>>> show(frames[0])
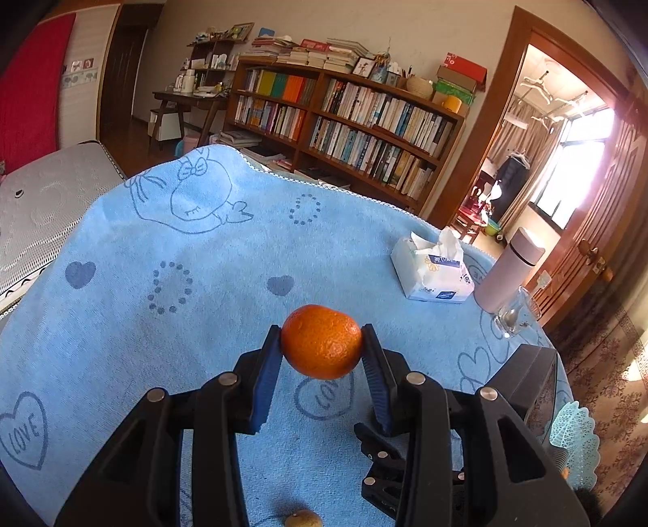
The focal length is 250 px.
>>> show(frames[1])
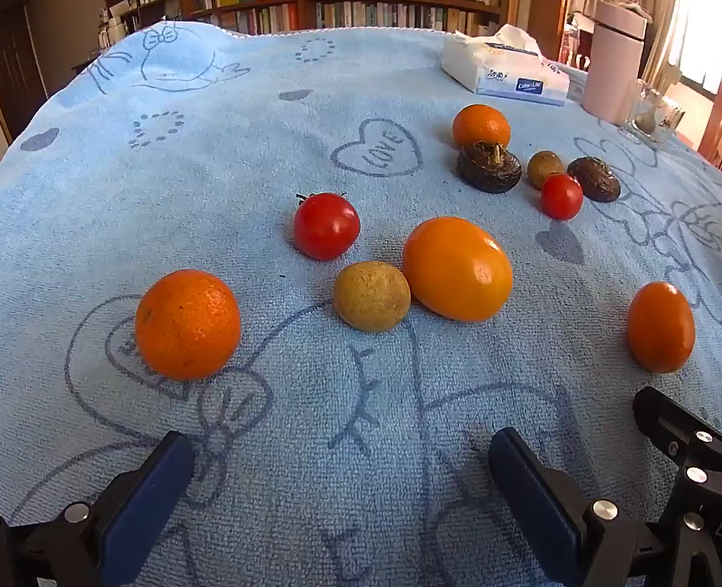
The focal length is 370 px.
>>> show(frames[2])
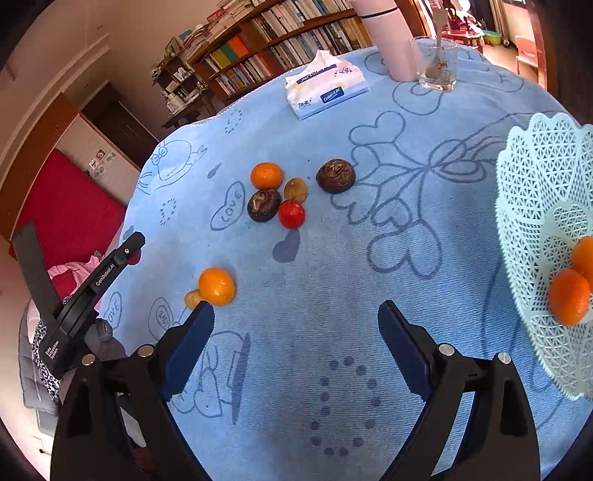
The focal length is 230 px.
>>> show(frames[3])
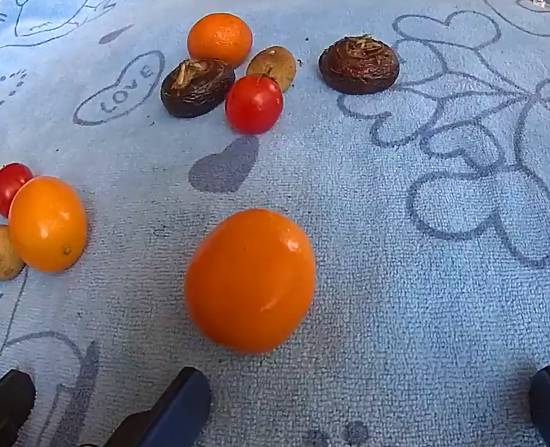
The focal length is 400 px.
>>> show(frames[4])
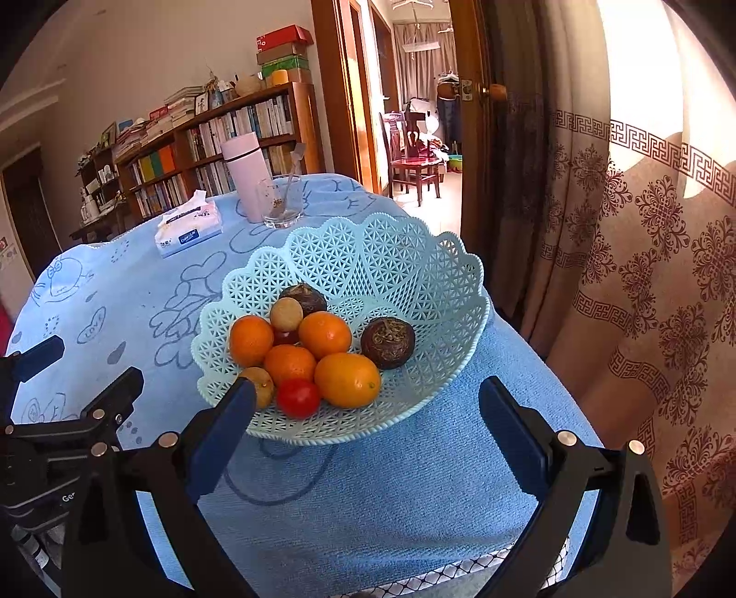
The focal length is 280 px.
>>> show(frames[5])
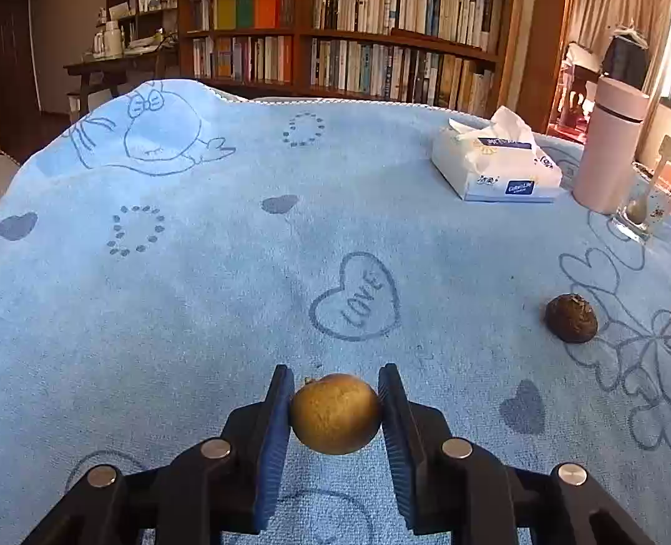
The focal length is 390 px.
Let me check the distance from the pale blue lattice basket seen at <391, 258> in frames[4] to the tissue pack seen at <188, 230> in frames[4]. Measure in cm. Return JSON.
{"value_cm": 37.0}

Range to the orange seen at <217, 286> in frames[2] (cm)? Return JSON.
{"value_cm": 20.9}

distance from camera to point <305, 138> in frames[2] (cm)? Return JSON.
{"value_cm": 29.3}

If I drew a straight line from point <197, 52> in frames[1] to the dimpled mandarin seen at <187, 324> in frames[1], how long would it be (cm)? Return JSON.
{"value_cm": 40.1}

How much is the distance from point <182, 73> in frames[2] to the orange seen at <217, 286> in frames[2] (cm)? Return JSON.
{"value_cm": 265.8}

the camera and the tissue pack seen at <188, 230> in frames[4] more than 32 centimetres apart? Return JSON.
{"value": true}

